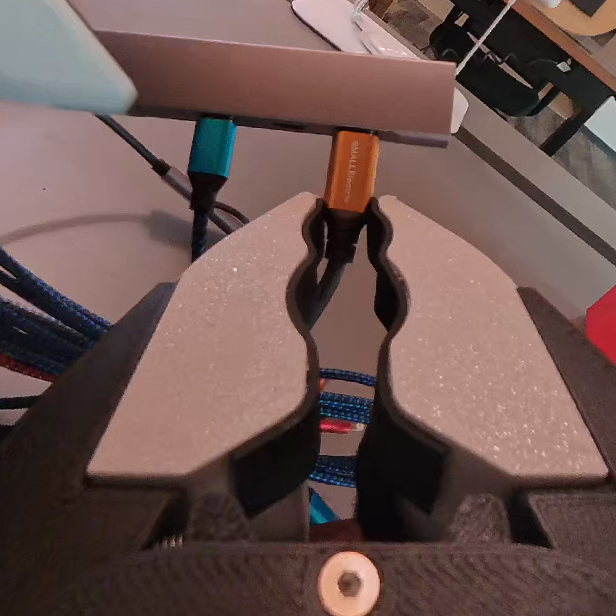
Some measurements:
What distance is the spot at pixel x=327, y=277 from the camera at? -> Roughly 13.1 centimetres
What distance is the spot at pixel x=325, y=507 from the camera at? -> Roughly 19.6 centimetres
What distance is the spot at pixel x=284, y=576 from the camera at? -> Roughly 5.6 centimetres
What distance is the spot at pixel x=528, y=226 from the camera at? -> Roughly 48.4 centimetres
